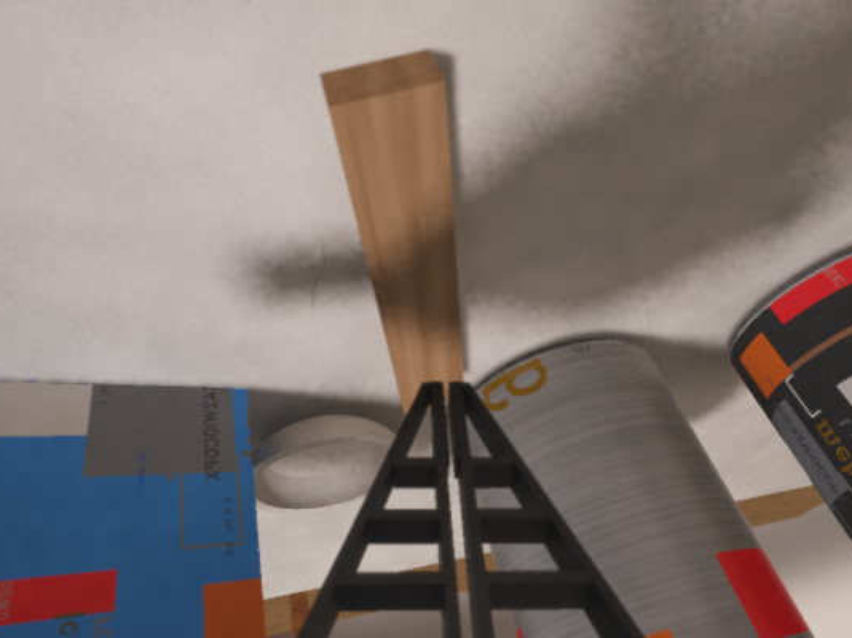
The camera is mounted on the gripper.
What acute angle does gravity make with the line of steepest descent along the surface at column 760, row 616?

0 deg

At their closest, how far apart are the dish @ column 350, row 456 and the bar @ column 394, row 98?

0.011 m

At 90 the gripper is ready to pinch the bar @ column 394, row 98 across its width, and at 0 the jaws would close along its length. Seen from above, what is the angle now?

83 deg

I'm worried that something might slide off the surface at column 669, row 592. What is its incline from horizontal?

90 deg

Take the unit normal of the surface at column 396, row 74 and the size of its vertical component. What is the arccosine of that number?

90 deg

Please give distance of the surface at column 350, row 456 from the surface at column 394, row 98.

0.143 m

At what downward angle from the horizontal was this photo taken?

36 deg

